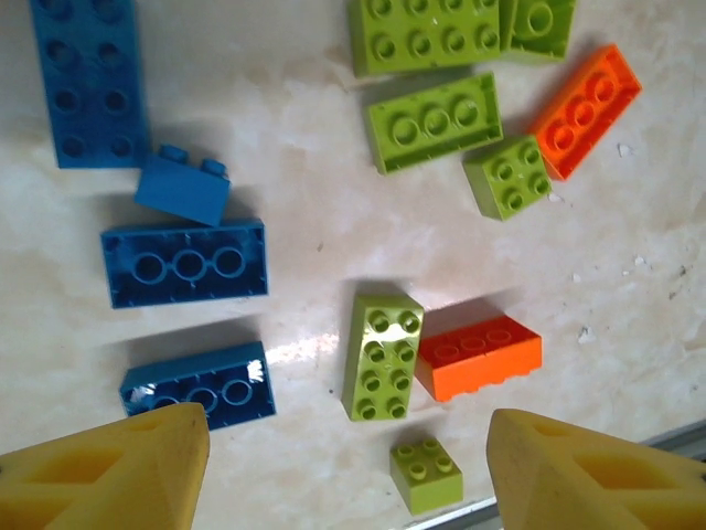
Would pushing the small lime green brick at pixel (x=427, y=477) toward the gripper mean moving it leftward in the camera's view?
1. yes 2. no
Answer: 1.
If I put my fingers on the left side of the small lime green lego at pixel (x=509, y=179), from the camera's view, are they between the small lime green lego at pixel (x=509, y=179) and the larger green lego at pixel (x=386, y=326)?
1. yes 2. no
Answer: 1.
If we keep only the pixel columns to the right of the larger green lego at pixel (x=386, y=326)'s center, is the small lime green lego at pixel (x=509, y=179)'s center kept?
1. no 2. yes
Answer: 2.
After mirroring the image top-to-bottom, on which side of the gripper, right or left, would the small lime green brick at pixel (x=427, y=477) sit?
1. right 2. left
Answer: 1.
Suppose you tipped the photo onto its side so its top edge faced right. Which of the small lime green brick at pixel (x=427, y=477) or the small lime green lego at pixel (x=509, y=179) would sit nearer the right edge?
1. the small lime green brick 2. the small lime green lego
Answer: 2.
If someone viewed this photo upside down, would the small lime green lego at pixel (x=509, y=179) look higher than the small lime green brick at pixel (x=427, y=477) to them?
1. yes 2. no
Answer: 2.
